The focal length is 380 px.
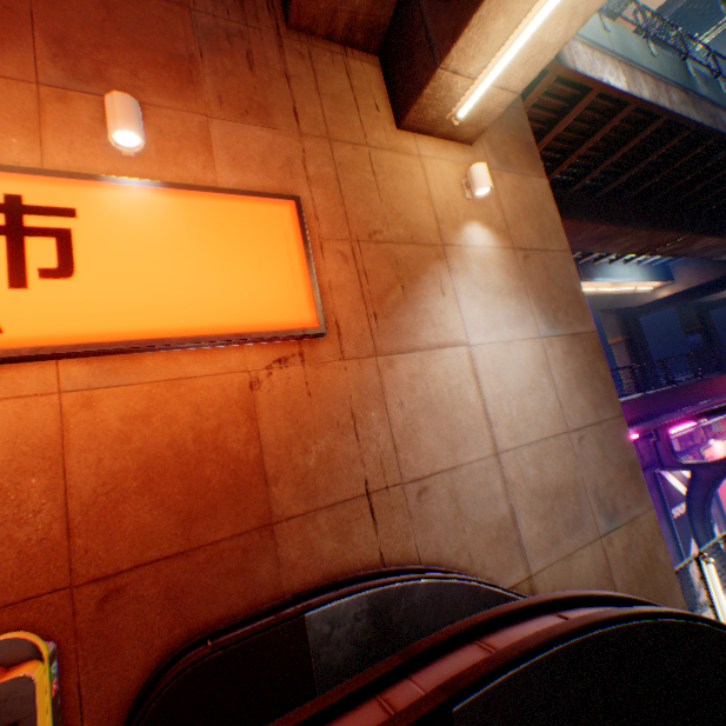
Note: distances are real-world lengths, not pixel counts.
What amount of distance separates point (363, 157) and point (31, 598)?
570 centimetres

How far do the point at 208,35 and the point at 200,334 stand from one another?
12.7ft

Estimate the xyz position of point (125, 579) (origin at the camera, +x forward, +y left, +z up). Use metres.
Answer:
(2.99, 1.88, -1.71)

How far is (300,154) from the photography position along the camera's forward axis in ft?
15.5

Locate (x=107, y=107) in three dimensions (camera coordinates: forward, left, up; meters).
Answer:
(3.44, 2.35, 2.35)

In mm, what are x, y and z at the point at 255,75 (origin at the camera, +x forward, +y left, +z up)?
(4716, 1351, 3627)

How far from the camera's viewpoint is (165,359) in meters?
3.49

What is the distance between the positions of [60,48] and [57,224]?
2083 millimetres

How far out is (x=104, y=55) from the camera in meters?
3.92

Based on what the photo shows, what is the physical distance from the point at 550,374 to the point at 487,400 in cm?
142

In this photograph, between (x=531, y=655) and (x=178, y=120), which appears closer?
(x=531, y=655)

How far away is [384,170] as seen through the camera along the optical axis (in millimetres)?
5304

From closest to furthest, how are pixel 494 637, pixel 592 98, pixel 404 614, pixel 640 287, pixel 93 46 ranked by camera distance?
1. pixel 494 637
2. pixel 404 614
3. pixel 93 46
4. pixel 592 98
5. pixel 640 287

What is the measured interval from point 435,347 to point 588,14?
4334 millimetres

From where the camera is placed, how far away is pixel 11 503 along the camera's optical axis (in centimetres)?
281

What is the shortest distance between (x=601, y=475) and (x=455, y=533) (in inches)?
115

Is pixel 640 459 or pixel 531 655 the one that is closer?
pixel 531 655

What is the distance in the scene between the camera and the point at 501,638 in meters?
1.83

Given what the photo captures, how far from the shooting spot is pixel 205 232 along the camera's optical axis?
3746mm

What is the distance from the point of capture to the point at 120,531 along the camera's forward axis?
3050 millimetres

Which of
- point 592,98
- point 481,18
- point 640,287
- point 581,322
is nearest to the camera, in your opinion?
point 481,18

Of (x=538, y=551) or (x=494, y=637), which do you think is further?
(x=538, y=551)

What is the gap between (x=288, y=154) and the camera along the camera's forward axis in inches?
183
